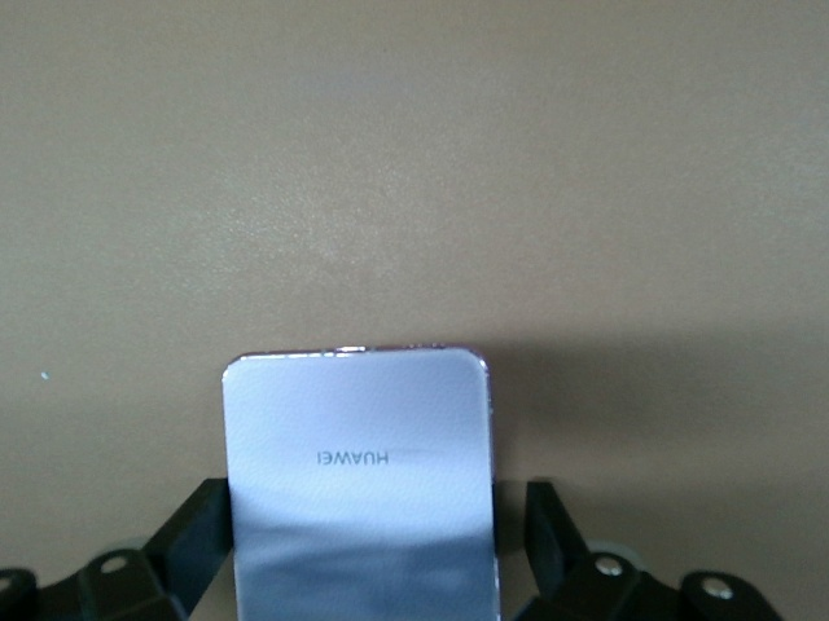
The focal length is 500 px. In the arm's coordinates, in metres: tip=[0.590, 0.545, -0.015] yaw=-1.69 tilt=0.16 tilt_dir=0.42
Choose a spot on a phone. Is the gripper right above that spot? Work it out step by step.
Phone: pixel (362, 479)
Spot straight below the gripper: (384, 494)
Offset right in the image ≈ -0.002 m
Offset up in the image ≈ 0.015 m
Image right, in the arm's axes = (cos(yaw), sin(yaw)) = (cos(-1.69), sin(-1.69)) = (-0.119, -0.993)
Image up, in the arm's axes = (-sin(yaw), cos(yaw)) = (0.993, -0.119)
Move = offset right * image right + offset up * image up = -0.002 * (-0.119, -0.993) + 0.015 * (0.993, -0.119) = (0.015, 0.000) m
Goal = tip + move = (0.590, 0.545) + (0.015, 0.000) = (0.605, 0.545) m
Length of the move = sqrt(0.015^2 + 0.000^2) = 0.015 m
Lined up (within 0.02 m)? 0.015 < 0.02, so yes
